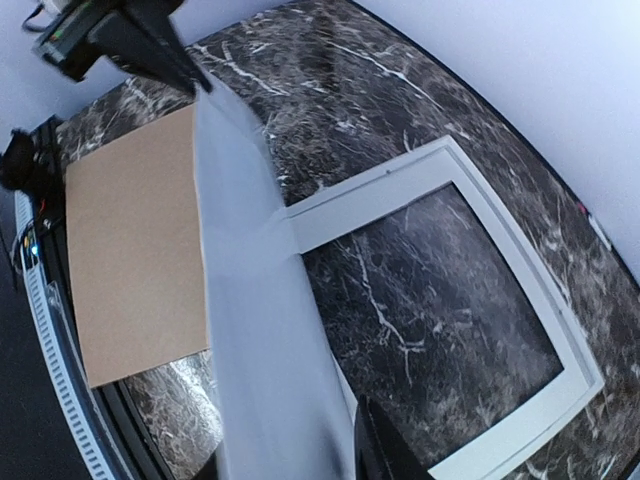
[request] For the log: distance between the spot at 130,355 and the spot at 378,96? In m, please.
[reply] About 0.541 meters.
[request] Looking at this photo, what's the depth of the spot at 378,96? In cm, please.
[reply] About 52.7 centimeters.
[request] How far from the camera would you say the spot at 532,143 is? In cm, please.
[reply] About 49.6 centimeters.
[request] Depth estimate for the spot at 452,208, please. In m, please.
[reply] About 0.445 meters.
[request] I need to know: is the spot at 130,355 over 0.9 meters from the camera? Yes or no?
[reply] No.
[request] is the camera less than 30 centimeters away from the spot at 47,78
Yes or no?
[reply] No.
